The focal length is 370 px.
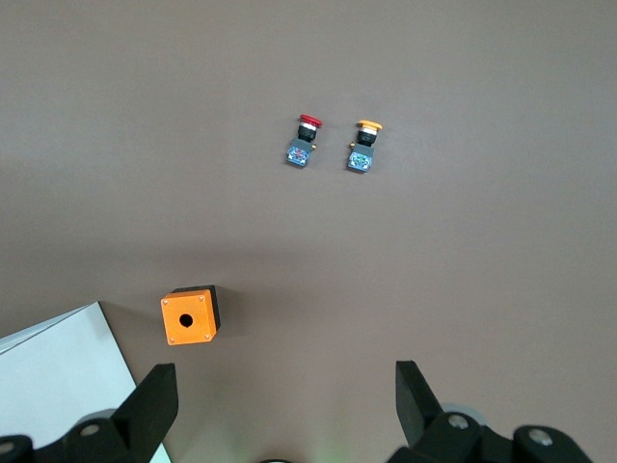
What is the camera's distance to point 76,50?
1.970ft

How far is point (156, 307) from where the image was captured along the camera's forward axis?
65.5 cm

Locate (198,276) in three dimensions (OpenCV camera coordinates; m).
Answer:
(-0.195, 0.075, 0.647)

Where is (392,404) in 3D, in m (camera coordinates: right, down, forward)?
(0.149, 0.311, 0.672)

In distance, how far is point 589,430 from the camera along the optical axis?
2.200 ft

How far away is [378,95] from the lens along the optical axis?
60.1 cm

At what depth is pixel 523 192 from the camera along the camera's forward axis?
61.8 cm

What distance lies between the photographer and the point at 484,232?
2.060ft

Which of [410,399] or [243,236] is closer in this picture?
[410,399]

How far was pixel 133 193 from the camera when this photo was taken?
63.0 centimetres

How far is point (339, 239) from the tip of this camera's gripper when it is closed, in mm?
476

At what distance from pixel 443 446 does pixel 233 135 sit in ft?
1.915

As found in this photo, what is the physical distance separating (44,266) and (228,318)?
0.334m

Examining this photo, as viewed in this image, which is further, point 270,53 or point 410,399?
point 270,53

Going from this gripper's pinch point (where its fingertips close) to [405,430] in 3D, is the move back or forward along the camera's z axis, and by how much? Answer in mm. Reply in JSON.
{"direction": "back", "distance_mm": 29}

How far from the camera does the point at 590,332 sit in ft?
2.123

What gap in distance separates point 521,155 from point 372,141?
250 millimetres

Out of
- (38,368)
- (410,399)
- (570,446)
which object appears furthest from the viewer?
(38,368)

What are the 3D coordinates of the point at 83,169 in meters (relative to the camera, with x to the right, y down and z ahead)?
(-0.384, -0.108, 0.626)

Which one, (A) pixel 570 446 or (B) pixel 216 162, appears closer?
(A) pixel 570 446

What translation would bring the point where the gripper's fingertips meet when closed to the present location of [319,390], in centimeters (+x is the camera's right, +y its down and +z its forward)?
(2.7, 22.3, 50.7)

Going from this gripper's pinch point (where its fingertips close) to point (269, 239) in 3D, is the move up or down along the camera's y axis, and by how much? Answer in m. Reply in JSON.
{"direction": "up", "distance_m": 0.049}

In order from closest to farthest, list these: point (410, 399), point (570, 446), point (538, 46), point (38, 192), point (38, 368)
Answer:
point (570, 446) → point (410, 399) → point (38, 368) → point (538, 46) → point (38, 192)

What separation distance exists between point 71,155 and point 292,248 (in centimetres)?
40.3

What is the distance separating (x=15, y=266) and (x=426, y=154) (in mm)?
734

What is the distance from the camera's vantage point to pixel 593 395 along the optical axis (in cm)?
66.2

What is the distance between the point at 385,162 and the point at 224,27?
33.7cm
